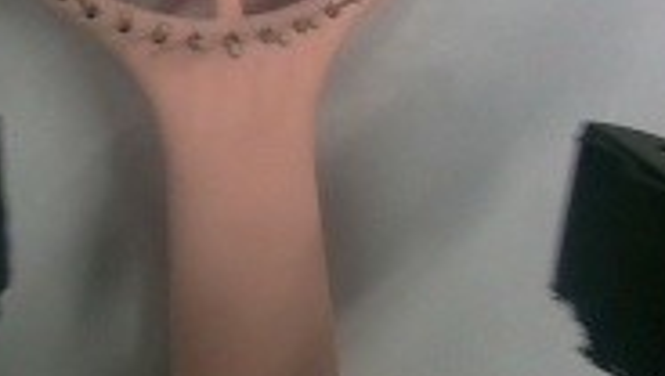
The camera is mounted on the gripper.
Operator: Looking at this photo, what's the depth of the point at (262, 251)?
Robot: 10.3cm
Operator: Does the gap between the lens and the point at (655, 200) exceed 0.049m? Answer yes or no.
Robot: yes
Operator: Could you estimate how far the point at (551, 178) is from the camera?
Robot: 13.8cm
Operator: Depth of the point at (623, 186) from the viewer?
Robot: 8.9cm
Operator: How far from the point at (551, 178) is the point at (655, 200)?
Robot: 5.4cm
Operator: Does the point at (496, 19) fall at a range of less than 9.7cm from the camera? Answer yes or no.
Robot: no
